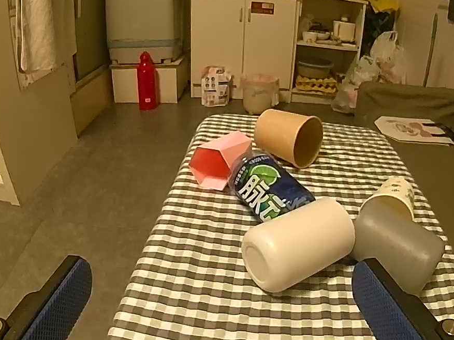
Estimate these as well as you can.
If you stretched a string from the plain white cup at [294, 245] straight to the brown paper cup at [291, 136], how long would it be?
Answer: Around 22.6 cm.
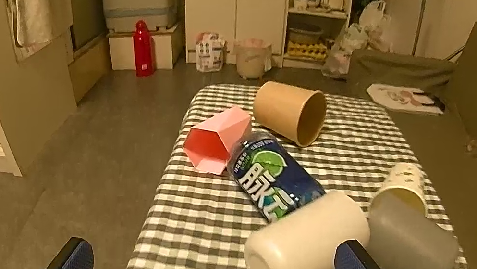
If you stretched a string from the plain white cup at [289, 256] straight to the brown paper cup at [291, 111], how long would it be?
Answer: Around 23.4 cm.
